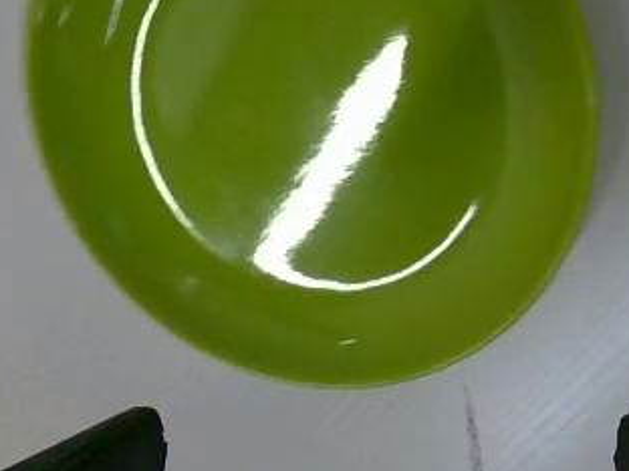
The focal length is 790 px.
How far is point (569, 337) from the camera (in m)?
0.230
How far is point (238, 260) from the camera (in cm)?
23.3
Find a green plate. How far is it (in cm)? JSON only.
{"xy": [311, 83], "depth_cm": 20.5}
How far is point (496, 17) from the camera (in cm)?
18.8
